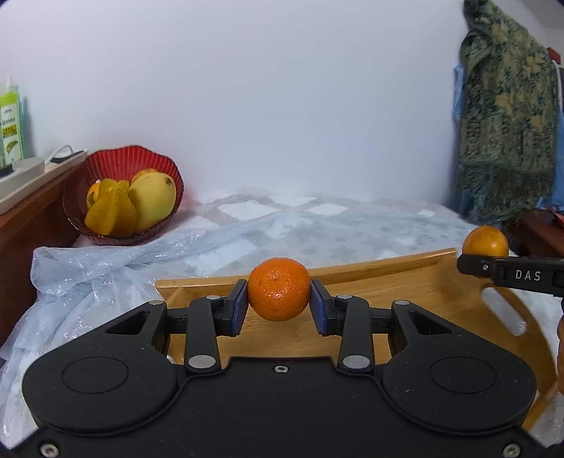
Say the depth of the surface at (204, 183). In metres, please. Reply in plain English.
From the viewpoint of this photo, the surface at (204, 183) is 0.554 metres away.
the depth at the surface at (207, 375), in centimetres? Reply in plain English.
Looking through the camera, the surface at (207, 375) is about 5.5 centimetres away.
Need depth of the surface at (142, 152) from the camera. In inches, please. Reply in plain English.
Measured from the camera, the surface at (142, 152) is 17.4 inches away.
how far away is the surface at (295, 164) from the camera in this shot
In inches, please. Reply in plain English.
The surface at (295, 164) is at a depth of 22.5 inches.
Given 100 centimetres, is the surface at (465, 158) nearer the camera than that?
Yes
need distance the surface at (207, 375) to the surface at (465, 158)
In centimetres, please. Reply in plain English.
The straight-line distance between the surface at (207, 375) and the surface at (465, 158) is 74.8 centimetres.
